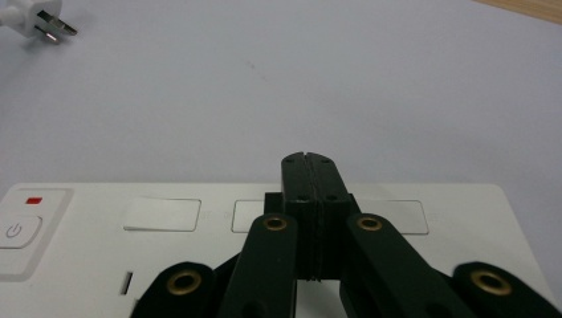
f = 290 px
Which is farther from the spot the photo was taken from, the white plug at pixel [29, 17] or the white power strip at pixel [200, 239]? white plug
Camera distance of point [481, 98], in centimeters? Just the number. 17
How far off is point [187, 154] from whoever took this picture, in centimeters? Just the number. 16
depth from camera for point [560, 102]
Give it in centimeters. Just the number. 17
Need depth of point [395, 62] from the camera. Give it in centimeters. Just the number. 20
Using depth, how far is the white power strip at pixel [200, 239] from the white plug at pixel [29, 17], in centimeters? Just the number. 24
How much distance lies between point [560, 102] and point [395, 62], point to point, in centimeters? Just the number. 10
